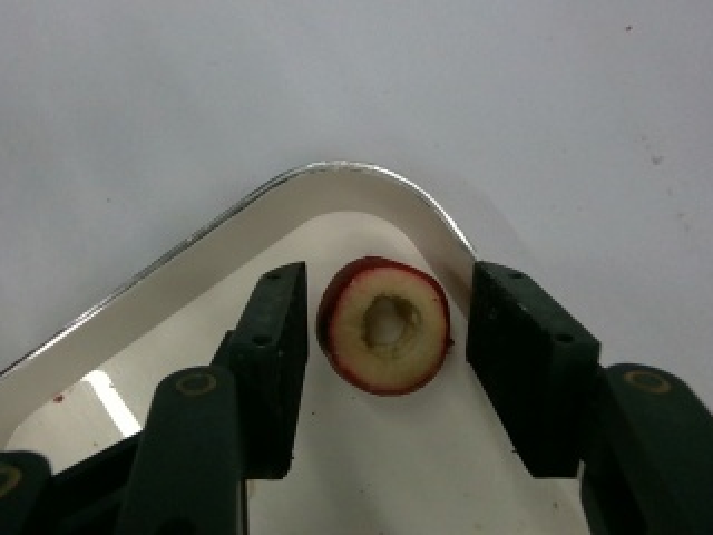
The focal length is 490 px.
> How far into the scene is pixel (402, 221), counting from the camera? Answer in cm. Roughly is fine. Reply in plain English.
12 cm or so.
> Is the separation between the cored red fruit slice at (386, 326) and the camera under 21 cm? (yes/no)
Yes
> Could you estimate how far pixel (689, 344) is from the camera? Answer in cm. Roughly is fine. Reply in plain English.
The depth is 12 cm.
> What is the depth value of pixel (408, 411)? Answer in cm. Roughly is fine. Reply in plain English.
Looks like 12 cm.
